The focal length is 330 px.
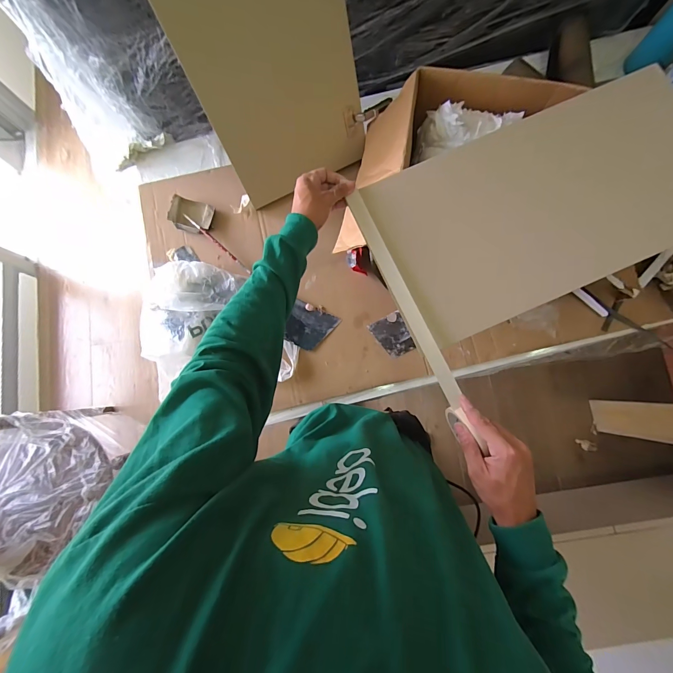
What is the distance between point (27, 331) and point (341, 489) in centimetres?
183.9

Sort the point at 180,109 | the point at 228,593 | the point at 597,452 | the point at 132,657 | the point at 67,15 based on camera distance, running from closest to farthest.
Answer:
the point at 132,657, the point at 228,593, the point at 67,15, the point at 180,109, the point at 597,452

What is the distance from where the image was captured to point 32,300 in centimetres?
155.8

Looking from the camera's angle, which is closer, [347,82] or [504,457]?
[504,457]

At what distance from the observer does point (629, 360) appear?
140.0 centimetres

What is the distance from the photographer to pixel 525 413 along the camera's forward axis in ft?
5.022

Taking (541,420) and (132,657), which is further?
(541,420)

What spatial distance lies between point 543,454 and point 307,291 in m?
1.405

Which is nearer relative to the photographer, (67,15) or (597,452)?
(67,15)

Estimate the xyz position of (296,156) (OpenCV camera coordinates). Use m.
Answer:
(-0.092, -0.412, 0.749)

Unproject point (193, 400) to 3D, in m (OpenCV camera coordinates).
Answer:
(-0.150, 0.068, 0.342)

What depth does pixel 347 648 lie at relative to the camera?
187 millimetres

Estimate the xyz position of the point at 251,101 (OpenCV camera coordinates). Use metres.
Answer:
(-0.168, -0.466, 0.647)

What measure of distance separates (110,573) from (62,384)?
177.6cm

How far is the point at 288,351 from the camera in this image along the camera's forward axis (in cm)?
73.1

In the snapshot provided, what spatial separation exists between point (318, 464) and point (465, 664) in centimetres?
27.1

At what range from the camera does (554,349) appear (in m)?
0.726

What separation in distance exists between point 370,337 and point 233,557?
0.575m

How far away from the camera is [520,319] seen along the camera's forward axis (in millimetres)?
754

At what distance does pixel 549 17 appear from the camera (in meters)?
0.779

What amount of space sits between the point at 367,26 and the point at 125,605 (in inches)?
37.85

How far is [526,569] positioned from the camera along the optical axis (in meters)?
0.382

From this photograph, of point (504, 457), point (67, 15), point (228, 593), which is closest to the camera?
point (228, 593)
